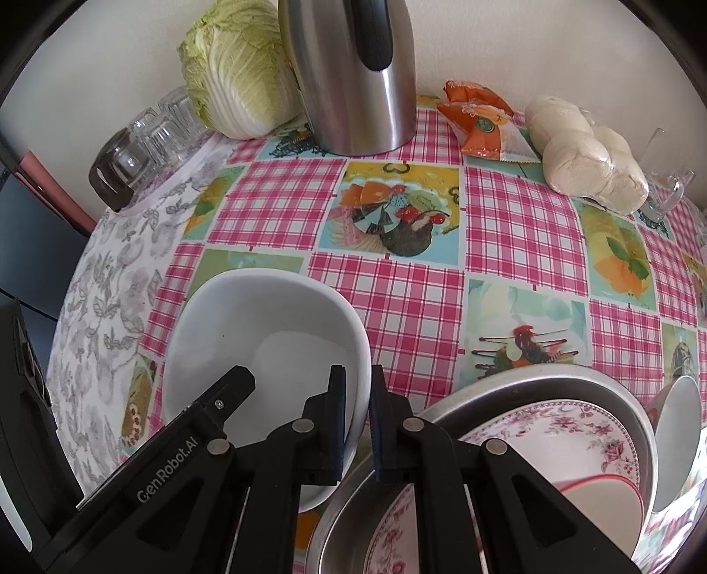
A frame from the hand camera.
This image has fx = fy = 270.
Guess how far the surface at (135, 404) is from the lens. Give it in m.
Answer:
0.195
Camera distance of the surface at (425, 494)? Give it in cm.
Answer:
5.1
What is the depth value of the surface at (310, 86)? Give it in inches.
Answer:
7.6
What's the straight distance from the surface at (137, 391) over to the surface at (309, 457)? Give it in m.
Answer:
0.249
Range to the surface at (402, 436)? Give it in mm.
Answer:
73
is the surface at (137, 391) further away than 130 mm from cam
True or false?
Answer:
true
